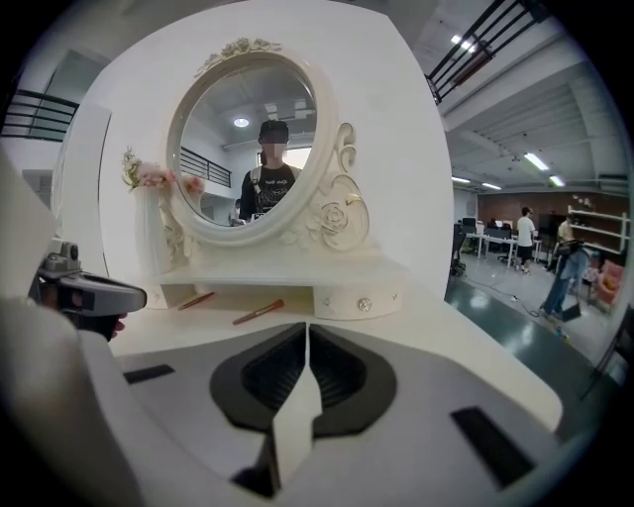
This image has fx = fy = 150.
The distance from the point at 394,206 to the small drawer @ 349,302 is 0.260 meters.
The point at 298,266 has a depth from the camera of 0.326 meters.
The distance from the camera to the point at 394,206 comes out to 0.334 meters.
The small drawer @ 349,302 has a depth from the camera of 0.250 meters.
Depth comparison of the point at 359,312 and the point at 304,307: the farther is the point at 304,307.
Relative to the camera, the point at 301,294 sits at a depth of 0.364 meters.
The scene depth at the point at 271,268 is 0.326 meters.
